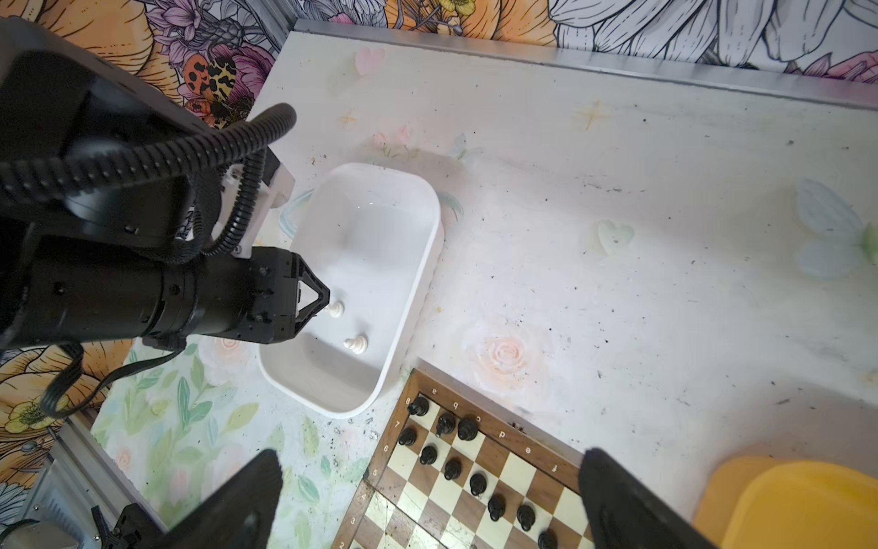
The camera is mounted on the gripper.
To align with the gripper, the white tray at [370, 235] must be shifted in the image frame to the right.
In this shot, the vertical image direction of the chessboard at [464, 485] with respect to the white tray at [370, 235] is down.
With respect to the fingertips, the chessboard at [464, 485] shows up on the right side of the frame.
